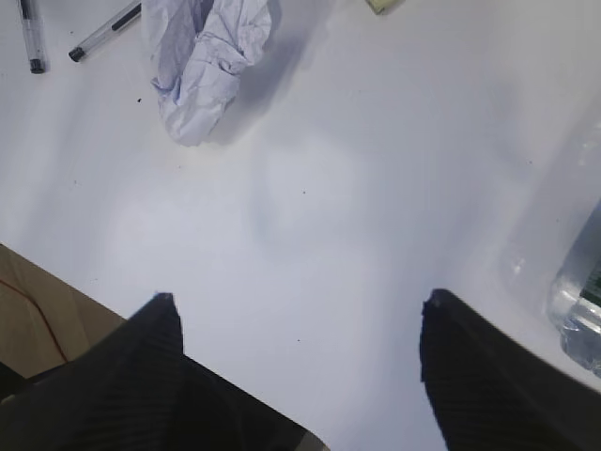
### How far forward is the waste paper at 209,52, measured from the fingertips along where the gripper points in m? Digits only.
0.181

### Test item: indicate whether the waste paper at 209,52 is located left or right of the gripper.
left

